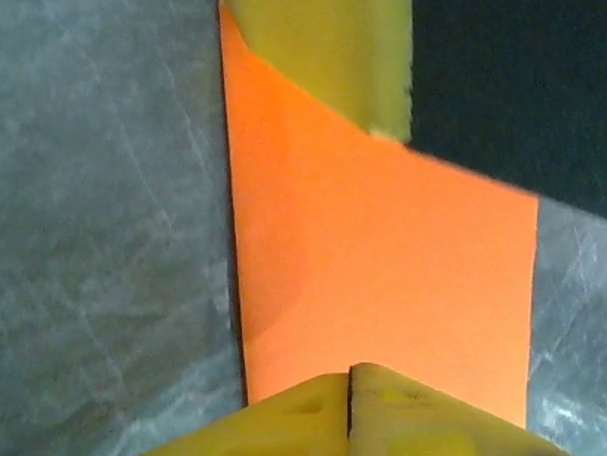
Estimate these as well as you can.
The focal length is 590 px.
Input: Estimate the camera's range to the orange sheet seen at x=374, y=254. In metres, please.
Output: Approximately 0.126 m.
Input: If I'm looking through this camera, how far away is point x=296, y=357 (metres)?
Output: Approximately 0.119 m.
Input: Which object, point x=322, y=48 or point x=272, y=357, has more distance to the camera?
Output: Point x=272, y=357.
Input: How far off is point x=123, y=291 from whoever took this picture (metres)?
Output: Approximately 0.094 m.
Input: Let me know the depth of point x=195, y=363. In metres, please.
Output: Approximately 0.105 m.
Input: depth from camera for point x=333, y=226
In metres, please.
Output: Approximately 0.117 m.
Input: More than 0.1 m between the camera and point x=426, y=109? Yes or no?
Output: No.
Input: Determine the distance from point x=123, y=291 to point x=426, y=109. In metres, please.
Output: Approximately 0.055 m.
